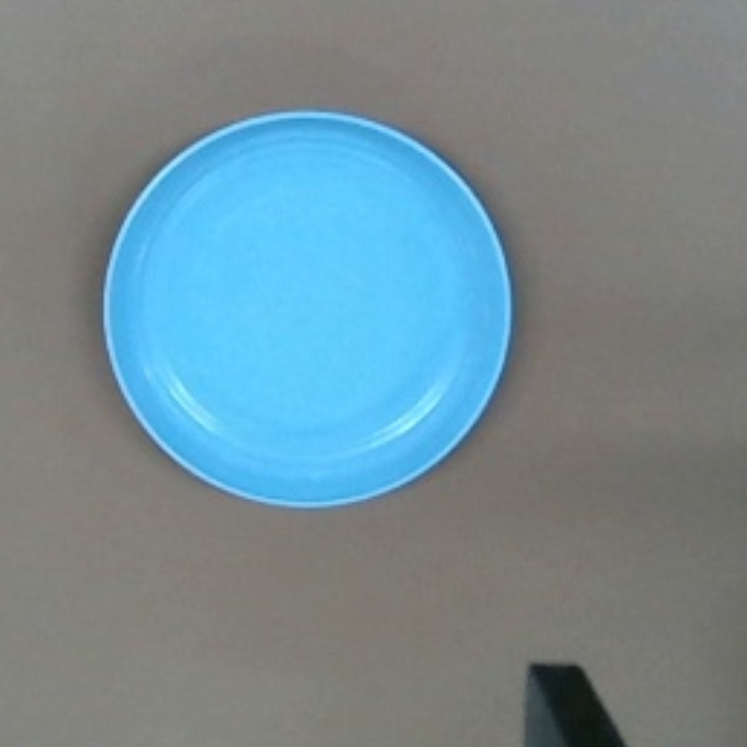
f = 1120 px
Give me the width of the blue plate @ (310,286), please.
A: 20.0 centimetres
B: 8.4 centimetres
C: 30.9 centimetres
D: 12.9 centimetres
-> A
